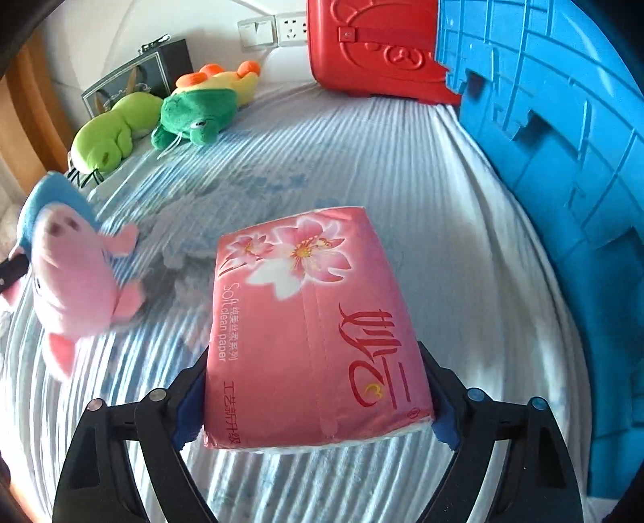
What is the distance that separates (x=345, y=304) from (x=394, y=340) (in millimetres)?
23

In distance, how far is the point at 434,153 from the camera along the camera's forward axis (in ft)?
0.82

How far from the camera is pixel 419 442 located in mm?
107

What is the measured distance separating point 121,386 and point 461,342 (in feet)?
0.80

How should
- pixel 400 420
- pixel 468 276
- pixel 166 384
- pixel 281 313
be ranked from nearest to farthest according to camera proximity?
pixel 400 420, pixel 281 313, pixel 166 384, pixel 468 276

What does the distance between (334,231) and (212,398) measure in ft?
0.29

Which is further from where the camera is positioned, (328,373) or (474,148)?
(474,148)

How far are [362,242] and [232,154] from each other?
23.9 cm

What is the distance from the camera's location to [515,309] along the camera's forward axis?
13.8cm

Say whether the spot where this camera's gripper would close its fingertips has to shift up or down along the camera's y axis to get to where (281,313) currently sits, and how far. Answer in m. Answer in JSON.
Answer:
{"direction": "up", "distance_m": 0.021}

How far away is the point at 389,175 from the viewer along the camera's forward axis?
22.7cm

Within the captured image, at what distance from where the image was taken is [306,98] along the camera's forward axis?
357 mm

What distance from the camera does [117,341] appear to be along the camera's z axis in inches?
5.76

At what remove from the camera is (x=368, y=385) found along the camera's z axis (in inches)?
2.91

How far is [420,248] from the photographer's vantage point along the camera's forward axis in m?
0.18

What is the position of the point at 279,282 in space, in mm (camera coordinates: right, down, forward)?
(-16, 3, 103)

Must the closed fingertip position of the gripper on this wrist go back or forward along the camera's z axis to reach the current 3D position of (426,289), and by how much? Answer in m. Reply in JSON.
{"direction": "forward", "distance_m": 0.031}

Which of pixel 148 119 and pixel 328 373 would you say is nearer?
pixel 328 373

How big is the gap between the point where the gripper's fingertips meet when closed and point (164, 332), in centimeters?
11.4

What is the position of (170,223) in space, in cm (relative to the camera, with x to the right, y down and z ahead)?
(-14.4, -4.9, 20.9)

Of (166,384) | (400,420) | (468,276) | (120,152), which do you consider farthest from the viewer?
(120,152)

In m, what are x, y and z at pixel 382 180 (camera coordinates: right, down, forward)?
(0.063, -0.091, 0.223)

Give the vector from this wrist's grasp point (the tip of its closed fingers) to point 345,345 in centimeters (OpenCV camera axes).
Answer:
(0.8, -1.2, -4.6)

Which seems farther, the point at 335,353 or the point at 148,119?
the point at 148,119

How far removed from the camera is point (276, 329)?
0.295 feet

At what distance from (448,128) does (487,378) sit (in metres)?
0.34

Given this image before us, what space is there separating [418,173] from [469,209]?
67 mm
